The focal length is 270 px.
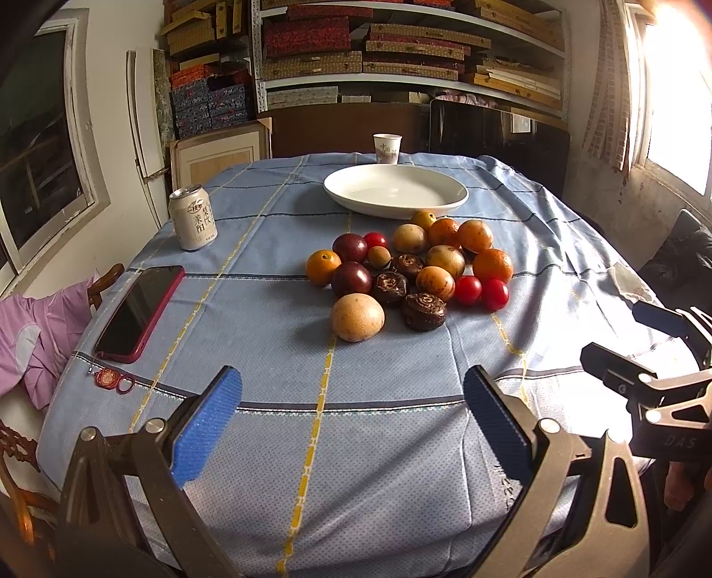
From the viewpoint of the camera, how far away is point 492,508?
0.106 meters

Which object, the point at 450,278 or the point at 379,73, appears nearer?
the point at 450,278

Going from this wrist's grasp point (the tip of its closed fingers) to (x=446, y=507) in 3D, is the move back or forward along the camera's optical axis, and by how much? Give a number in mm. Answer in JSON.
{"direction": "back", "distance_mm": 19}

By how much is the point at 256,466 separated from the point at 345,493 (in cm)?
5.9

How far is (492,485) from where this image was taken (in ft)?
0.386

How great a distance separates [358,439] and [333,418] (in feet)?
0.077

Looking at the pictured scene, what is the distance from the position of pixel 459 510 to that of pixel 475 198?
541 millimetres

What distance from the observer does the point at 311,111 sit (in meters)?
1.232

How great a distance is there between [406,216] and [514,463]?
1.176 feet

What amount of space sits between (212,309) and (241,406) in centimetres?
13.2

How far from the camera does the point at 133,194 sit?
3.460 feet

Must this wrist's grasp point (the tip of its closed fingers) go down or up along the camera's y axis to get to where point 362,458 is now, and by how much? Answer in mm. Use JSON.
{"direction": "down", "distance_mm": 65}

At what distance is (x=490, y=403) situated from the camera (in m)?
0.082

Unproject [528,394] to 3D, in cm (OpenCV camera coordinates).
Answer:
(13.3, 7.6, 16.5)

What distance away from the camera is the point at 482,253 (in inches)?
10.94

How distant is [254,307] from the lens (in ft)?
0.889

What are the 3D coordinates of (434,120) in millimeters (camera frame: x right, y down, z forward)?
(431, -902, 1178)

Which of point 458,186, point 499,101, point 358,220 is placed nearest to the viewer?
point 358,220

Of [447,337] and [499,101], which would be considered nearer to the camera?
[447,337]

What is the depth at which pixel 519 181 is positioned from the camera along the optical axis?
0.603 meters

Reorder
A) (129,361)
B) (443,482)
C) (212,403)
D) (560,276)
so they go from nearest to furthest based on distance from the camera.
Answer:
(212,403), (443,482), (129,361), (560,276)

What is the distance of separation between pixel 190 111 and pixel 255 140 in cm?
56.7

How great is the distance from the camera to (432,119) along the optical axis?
1.174 metres

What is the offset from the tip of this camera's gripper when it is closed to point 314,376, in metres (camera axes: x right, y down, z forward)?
(-0.029, 0.029, 0.072)

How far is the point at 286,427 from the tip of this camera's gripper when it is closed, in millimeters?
79

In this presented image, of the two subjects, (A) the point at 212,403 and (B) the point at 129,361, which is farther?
(B) the point at 129,361

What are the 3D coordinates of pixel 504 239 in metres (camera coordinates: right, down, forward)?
(0.241, -0.085, 0.378)
